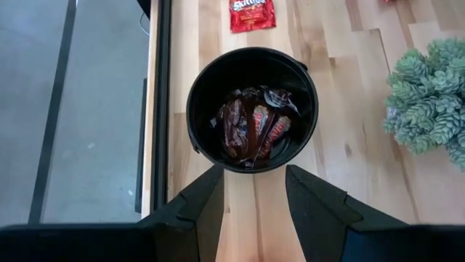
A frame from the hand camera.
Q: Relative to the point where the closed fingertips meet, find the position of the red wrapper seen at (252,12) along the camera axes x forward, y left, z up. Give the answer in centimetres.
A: (30.1, -2.1, 23.2)
